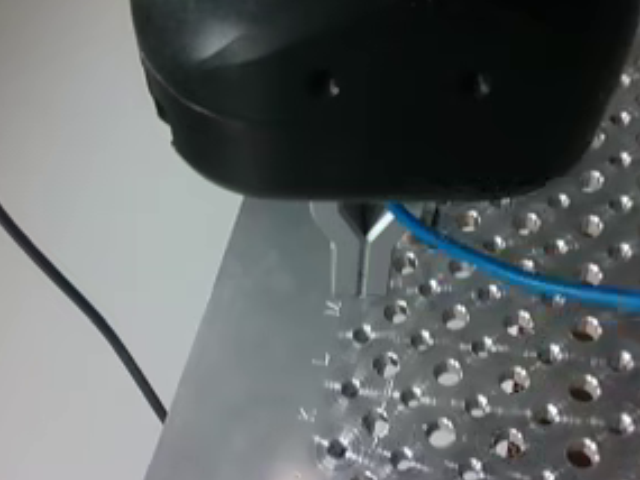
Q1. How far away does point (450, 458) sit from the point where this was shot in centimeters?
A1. Depth: 20.3 cm.

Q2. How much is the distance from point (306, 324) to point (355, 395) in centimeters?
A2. That's roughly 3.3 cm.

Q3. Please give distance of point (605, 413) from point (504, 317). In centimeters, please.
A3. Best guess: 4.2 cm.

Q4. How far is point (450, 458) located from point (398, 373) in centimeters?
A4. Around 3.2 cm.

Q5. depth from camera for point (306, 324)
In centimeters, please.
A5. Somewhere near 24.0 cm.

